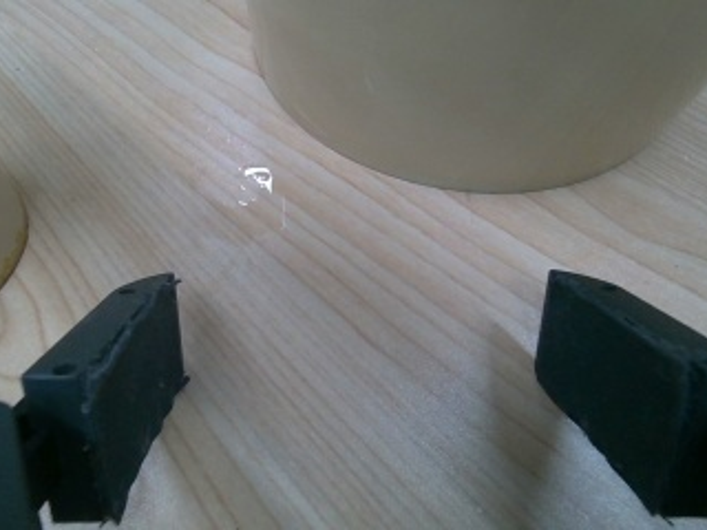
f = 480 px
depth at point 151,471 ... 9 centimetres
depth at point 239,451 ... 9 centimetres
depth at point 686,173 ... 14 centimetres
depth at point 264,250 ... 12 centimetres
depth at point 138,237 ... 12 centimetres
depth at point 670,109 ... 12 centimetres
